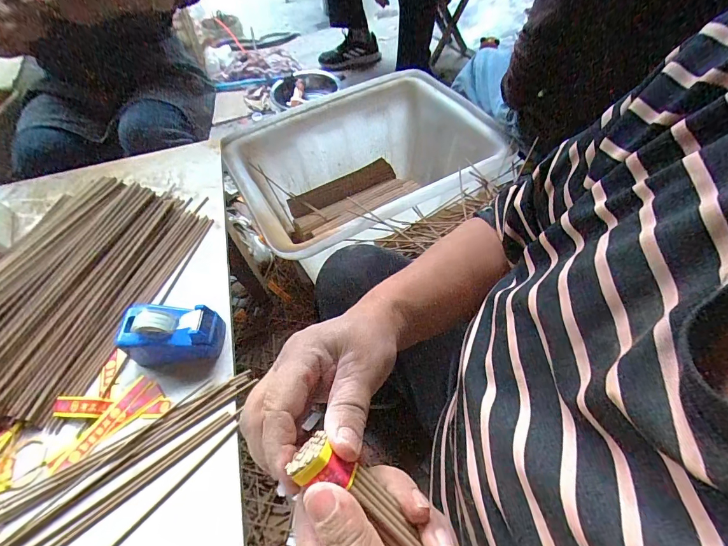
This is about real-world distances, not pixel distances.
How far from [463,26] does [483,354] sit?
1.729 m

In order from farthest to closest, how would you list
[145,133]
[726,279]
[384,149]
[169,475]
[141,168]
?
[384,149]
[145,133]
[141,168]
[169,475]
[726,279]

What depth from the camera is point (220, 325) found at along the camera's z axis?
0.444m

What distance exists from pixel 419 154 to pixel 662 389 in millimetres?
985

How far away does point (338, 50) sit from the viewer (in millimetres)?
1665

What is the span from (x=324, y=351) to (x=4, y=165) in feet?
3.005

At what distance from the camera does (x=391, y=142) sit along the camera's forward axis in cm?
107.3

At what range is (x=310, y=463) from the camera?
0.169 m

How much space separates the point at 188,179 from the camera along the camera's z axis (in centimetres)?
63.2

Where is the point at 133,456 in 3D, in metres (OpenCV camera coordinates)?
(-0.233, 0.185, 0.376)

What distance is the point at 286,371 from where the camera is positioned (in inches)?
7.81

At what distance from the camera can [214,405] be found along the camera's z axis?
0.400 metres

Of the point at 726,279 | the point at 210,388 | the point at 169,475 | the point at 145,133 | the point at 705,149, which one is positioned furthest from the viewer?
the point at 145,133

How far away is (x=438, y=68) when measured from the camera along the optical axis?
5.110 feet

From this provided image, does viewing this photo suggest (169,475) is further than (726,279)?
Yes

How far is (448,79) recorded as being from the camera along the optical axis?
1666 mm

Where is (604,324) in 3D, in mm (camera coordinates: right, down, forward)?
(112, 24, 175)

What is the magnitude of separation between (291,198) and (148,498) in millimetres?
776

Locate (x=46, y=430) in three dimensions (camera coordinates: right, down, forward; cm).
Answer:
(-33.7, 16.7, 39.7)

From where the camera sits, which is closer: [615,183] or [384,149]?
[615,183]

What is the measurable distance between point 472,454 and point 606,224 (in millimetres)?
143

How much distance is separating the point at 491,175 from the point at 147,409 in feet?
2.315

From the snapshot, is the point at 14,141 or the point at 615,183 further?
the point at 14,141
